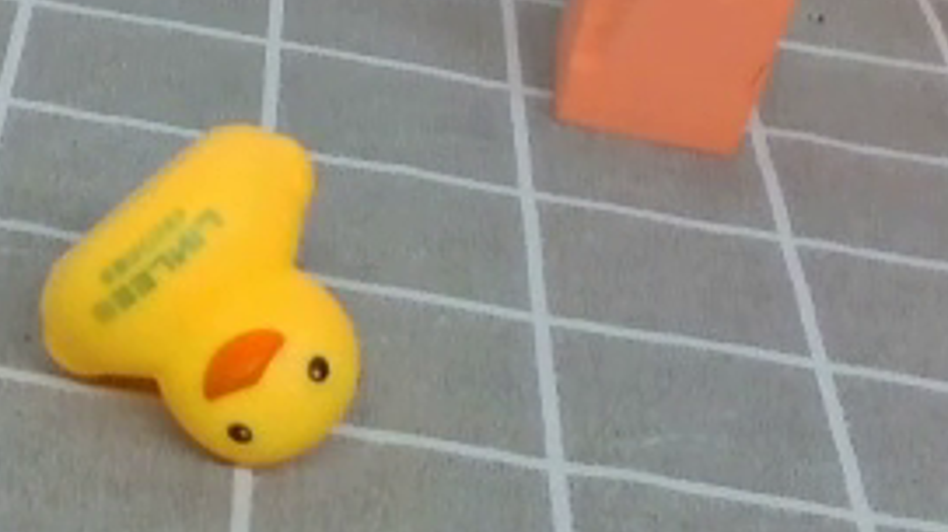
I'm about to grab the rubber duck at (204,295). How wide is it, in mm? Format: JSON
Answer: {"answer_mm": 40}
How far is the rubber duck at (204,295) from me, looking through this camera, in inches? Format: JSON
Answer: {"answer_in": 11}
